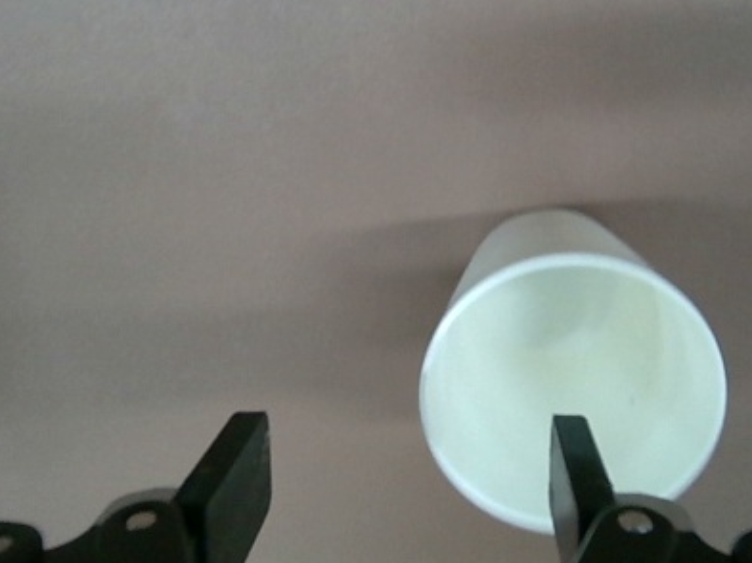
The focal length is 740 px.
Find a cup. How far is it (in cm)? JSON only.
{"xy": [559, 320], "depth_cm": 26.8}
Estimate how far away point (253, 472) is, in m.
0.146
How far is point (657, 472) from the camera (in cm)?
19.9
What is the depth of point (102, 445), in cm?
28.9
